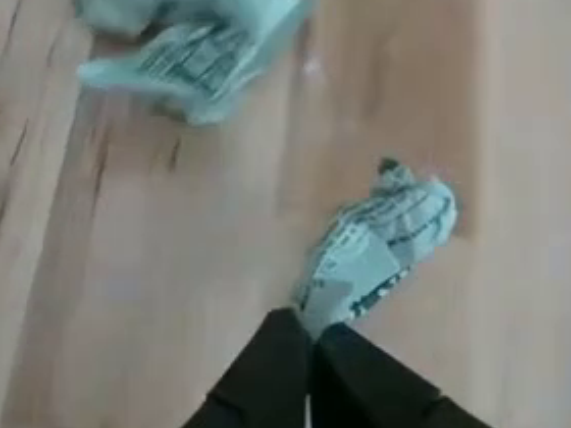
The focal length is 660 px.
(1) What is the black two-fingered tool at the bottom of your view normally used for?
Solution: Gripping and picking up objects
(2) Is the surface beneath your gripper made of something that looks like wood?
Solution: Yes, it has a light brown wood-grain look.
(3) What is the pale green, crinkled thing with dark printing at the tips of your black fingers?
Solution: A crumpled printed packet or wrapper
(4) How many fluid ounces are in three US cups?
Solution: There are 24 US fluid ounces in three US cups.
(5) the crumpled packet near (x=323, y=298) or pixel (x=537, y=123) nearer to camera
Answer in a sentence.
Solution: Checking the crumpled packet near (x=323, y=298) against pixel (x=537, y=123), the one with less depth is the crumpled packet near (x=323, y=298).
